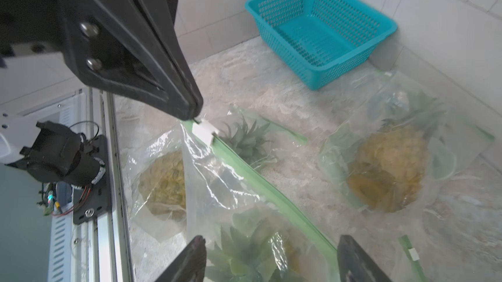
For a straight-on approach to the green zip strip at x=222, y=150, shift the end effector 0.033 meters to the left and 0.021 meters up.
The axial distance from the jaws to the green zip strip at x=222, y=150 is 0.047 meters.
